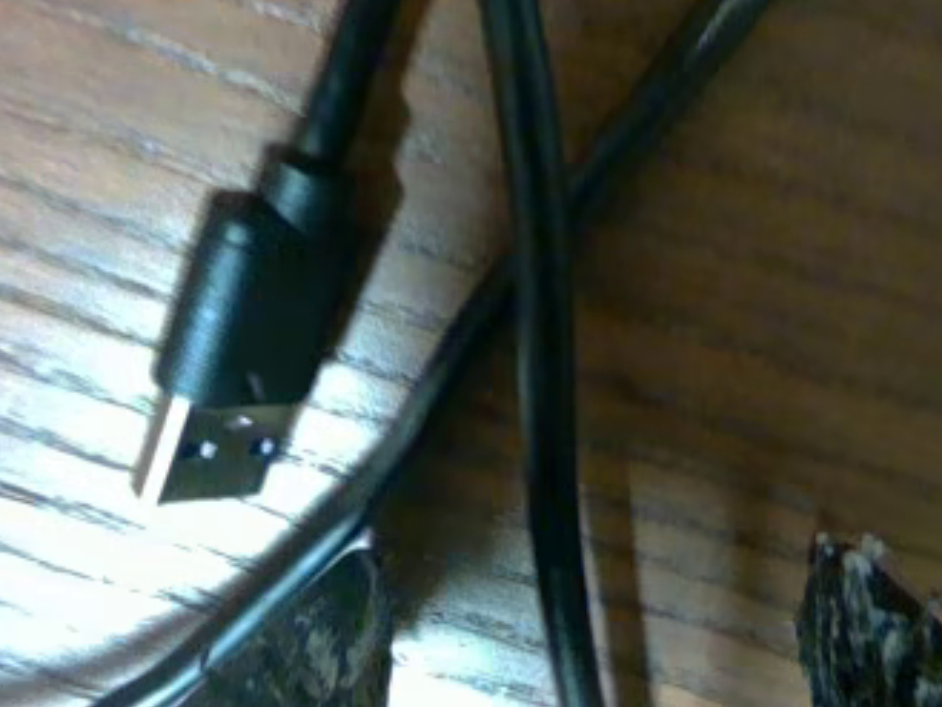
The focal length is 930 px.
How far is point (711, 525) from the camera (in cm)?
9.7
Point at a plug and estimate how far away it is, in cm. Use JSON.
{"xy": [250, 330], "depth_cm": 8.3}
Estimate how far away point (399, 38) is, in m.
0.085
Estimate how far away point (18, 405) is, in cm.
9.4
